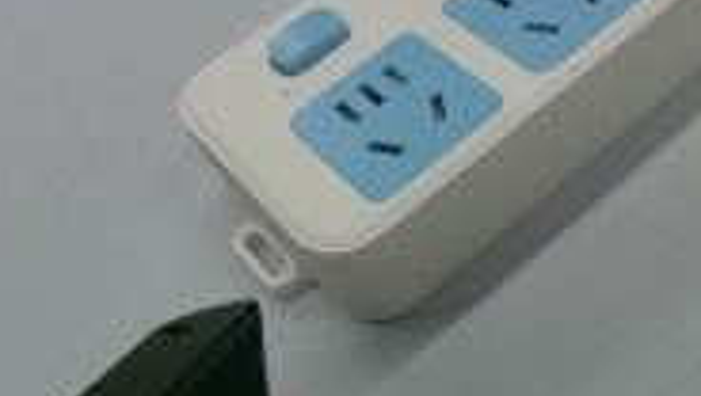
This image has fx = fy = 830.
Question: How far back from the lens is the power strip located at <531, 43>, in inches? Round it. Answer in JSON.
Answer: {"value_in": 7}

Question: How far back from the lens is the point at <20, 70>, in inches? Round it. Answer in JSON.
Answer: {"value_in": 11}

Question: How far back from the lens is the point at <558, 283>, in inches? Round it. Answer in JSON.
Answer: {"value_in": 7}

Question: How far back from the lens is the point at <238, 340>, in inches? Round it. Answer in JSON.
Answer: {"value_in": 4}

Question: How far back from the lens is the point at <413, 158>, in inches? Round it. Answer in JSON.
Answer: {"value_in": 6}

Question: How far back from the lens is the point at <668, 314>, in inches? Round it. Answer in JSON.
Answer: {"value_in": 6}

